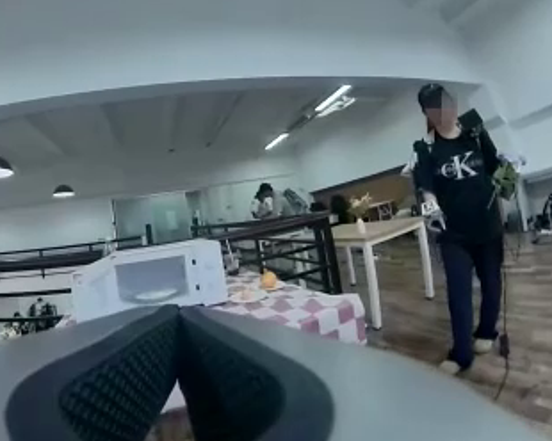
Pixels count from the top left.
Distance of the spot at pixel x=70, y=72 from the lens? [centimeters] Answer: About 134 centimetres.
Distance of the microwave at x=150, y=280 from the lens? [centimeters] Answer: About 103 centimetres.
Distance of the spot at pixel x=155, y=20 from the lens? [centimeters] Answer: About 163 centimetres.
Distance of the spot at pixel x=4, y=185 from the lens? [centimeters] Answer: About 345 centimetres.
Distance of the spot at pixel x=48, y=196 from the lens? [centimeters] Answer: About 395 centimetres.
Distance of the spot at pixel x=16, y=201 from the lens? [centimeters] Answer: About 362 centimetres.
